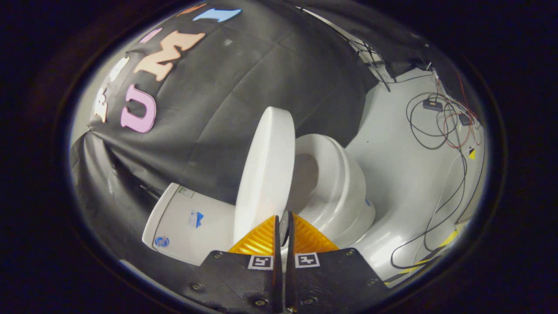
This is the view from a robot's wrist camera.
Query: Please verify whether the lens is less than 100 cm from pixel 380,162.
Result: yes
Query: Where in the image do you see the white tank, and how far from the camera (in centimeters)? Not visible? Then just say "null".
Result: 188,222, 36 cm
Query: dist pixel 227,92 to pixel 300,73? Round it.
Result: about 36 cm
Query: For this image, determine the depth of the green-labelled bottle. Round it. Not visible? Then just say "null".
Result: null
